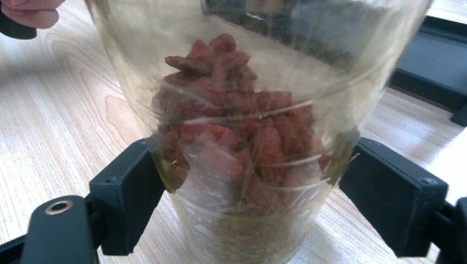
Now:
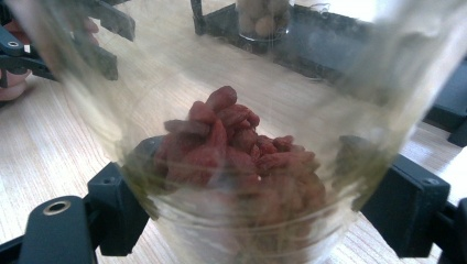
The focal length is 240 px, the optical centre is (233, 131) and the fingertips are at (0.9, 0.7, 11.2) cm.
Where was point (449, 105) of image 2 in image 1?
[453, 84]
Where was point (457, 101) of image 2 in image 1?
[461, 81]
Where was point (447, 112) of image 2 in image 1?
[451, 92]
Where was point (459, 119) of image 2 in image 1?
[463, 99]
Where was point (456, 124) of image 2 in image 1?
[459, 104]
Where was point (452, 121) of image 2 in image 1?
[454, 101]
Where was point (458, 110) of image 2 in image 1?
[463, 90]
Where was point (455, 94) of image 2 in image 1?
[459, 75]
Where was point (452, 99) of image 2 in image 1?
[455, 79]
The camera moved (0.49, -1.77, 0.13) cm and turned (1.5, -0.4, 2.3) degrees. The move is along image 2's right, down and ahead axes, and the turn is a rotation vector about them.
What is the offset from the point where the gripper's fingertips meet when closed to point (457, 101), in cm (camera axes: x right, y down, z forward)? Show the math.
In image 1: (461, 81)
Lens distortion: small
Corrected for the turn = (461, 81) rotated by (-1.5, 0.4, -2.3) degrees = (461, 78)
Disparity in y = 78 − 101 = -23 px
Pixels from centre = 78 − 131 = -53 px
Depth = (focal length × move down − pixels from centre × move ahead) / disparity = (240 × (-1.77) − (-53) × 0.13) / (-23) = (-424.8 − (-6.89)) / (-23) = -417.91 / (-23) = 18.2 cm
Right of the camera ≈ 17.2 cm
Down from the camera ≈ -2.3 cm
From the fingertips = (right, down, depth) − fingertips = (17.2, -2.3, 18.2) − (0.9, 0.7, 11.2) = (16.3, -3.0, 7.0) cm
If I closed now, would that point be between the fingertips? no
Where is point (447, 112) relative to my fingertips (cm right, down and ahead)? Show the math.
In image 1: (451, 92)
Lens distortion: small
Corrected for the turn = (451, 92) rotated by (-1.5, 0.4, -2.3) degrees = (451, 89)
Disparity in y = 89 − 112 = -23 px
Pixels from centre = 89 − 131 = -42 px
Depth = (focal length × move down − pixels from centre × move ahead) / disparity = (240 × (-1.77) − (-42) × 0.13) / (-23) = (-424.8 − (-5.46)) / (-23) = -419.34 / (-23) = 18.2 cm
Right of the camera ≈ 16.4 cm
Down from the camera ≈ -1.5 cm
From the fingertips = (right, down, depth) − fingertips = (16.4, -1.5, 18.2) − (0.9, 0.7, 11.2) = (15.5, -2.2, 7.0) cm
If I closed now, would that point be between the fingertips? no
